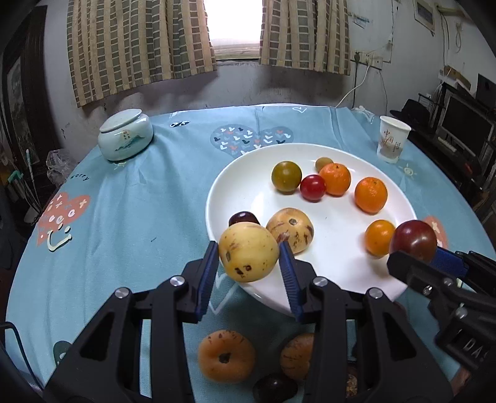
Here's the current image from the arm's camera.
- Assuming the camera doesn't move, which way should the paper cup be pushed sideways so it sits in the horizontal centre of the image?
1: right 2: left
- 2
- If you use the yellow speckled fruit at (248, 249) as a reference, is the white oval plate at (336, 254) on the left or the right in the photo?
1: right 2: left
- 1
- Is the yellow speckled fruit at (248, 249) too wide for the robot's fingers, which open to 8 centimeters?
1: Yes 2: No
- 2
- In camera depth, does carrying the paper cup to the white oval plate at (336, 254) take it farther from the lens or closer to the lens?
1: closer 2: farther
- 1
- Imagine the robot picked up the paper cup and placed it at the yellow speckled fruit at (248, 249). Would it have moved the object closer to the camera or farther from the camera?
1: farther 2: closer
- 2
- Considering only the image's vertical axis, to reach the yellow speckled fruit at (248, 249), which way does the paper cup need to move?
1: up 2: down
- 2
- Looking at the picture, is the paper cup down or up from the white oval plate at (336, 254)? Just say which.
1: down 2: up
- 2
